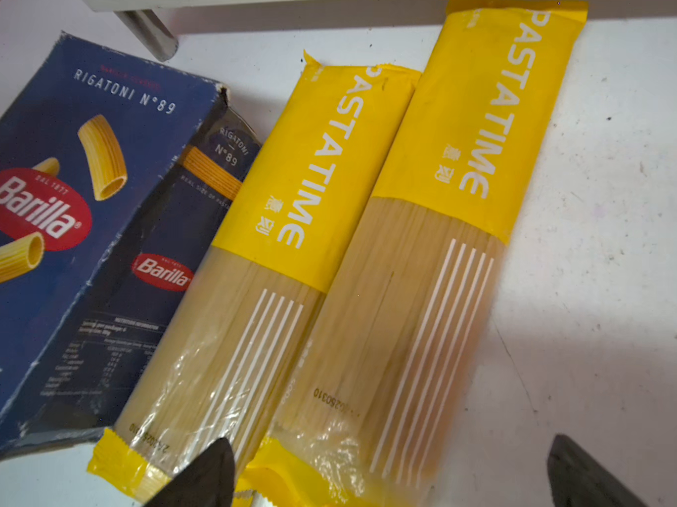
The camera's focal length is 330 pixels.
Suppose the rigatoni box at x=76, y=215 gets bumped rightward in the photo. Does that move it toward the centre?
yes
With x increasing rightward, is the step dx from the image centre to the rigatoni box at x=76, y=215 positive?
no
